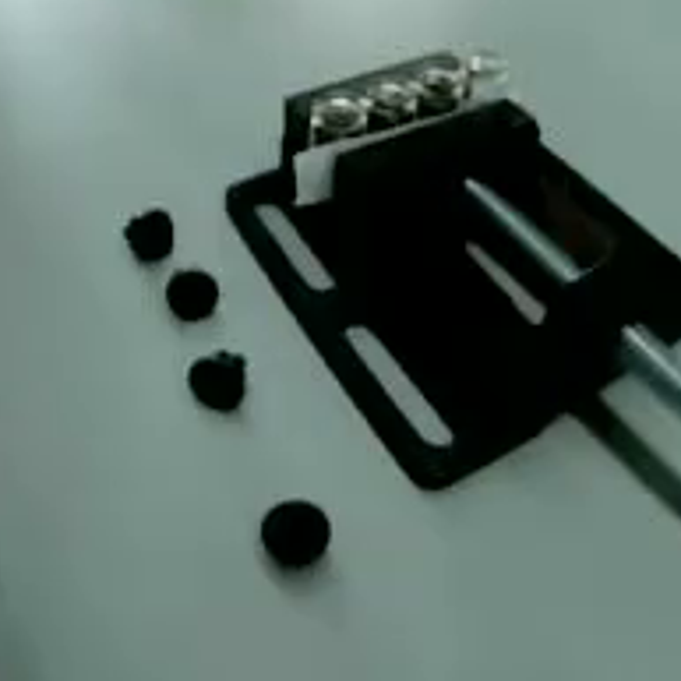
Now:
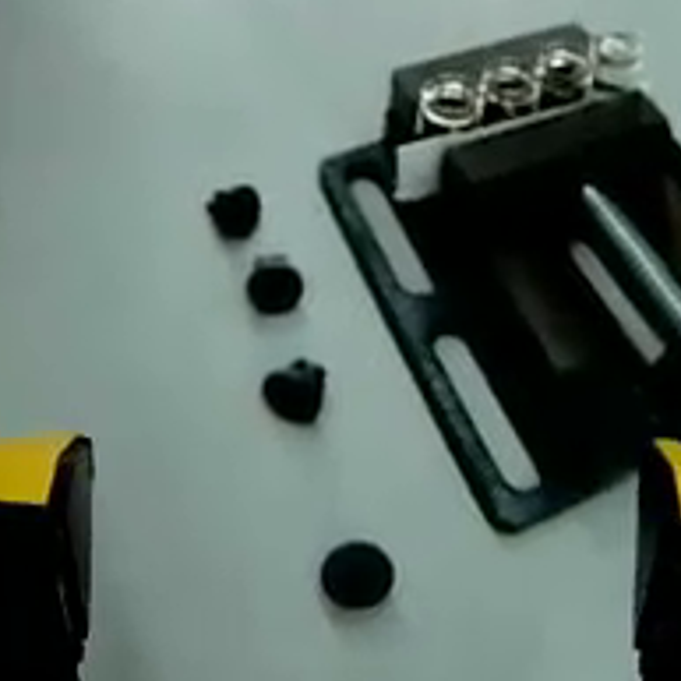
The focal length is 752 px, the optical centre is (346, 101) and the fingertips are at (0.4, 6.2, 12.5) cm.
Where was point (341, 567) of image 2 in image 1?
[280, 525]
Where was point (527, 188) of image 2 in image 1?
[412, 185]
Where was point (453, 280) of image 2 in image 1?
[353, 278]
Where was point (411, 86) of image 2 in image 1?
[302, 108]
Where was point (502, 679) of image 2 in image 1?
[447, 620]
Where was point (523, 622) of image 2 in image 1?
[453, 567]
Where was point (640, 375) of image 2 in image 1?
[532, 340]
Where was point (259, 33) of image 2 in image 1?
[160, 75]
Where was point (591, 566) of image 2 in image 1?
[522, 512]
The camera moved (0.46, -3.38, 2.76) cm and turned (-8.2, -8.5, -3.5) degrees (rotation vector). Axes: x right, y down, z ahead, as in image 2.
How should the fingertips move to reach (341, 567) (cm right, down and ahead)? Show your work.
In image 1: (280, 525)
Lens distortion: too large to triangulate
Depth by eye: about 16.5 cm
Right of the camera: about -0.1 cm
Down from the camera: about 11.9 cm
From the fingertips = (right, down, depth) - fingertips = (-0.1, 11.9, 16.5) - (0.4, 6.2, 12.5) = (-0.5, 5.7, 4.0) cm
Between the fingers? no
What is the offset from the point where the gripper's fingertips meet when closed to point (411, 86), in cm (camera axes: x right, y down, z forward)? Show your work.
In image 1: (302, 108)
Lens distortion: small
Without the rotation = (302, 108) rotated by (8.2, 8.5, 3.5) degrees = (417, 0)
Disparity in y = 0 - 86 = -86 px
Pixels from centre = 0 - 101 = -101 px
Depth = (focal length * move down - pixels from centre * move ahead) / disparity = (752 * (-3.38) - (-101) * 2.76) / (-86) = (-2541.76 - (-278.76)) / (-86) = -2263 / (-86) = 26.3 cm
Right of the camera = (x - centre x) * depth / focal length = (411 - 346) * 26.3 / 752 = 2.3 cm
Down from the camera = (y - centre y) * depth / focal length = (86 - 101) * 26.3 / 752 = -0.5 cm
From the fingertips = (right, down, depth) - fingertips = (2.3, -0.5, 26.3) - (0.4, 6.2, 12.5) = (1.9, -6.7, 13.8) cm
Between the fingers? no
